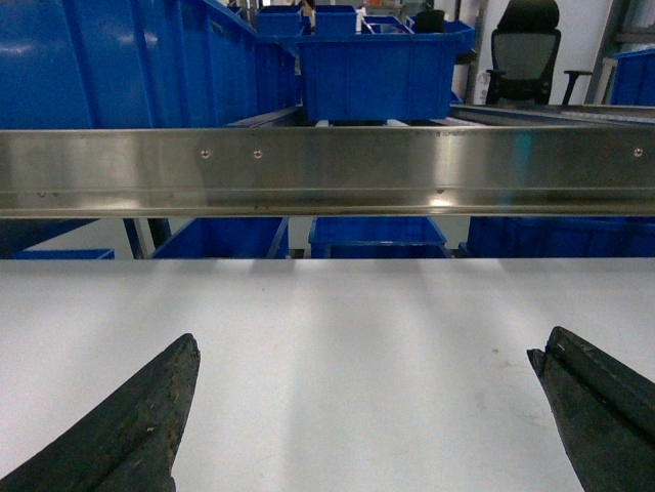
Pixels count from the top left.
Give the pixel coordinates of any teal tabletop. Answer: I don't see the teal tabletop anywhere in the frame.
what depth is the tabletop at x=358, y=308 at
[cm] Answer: About 46.2 cm from the camera.
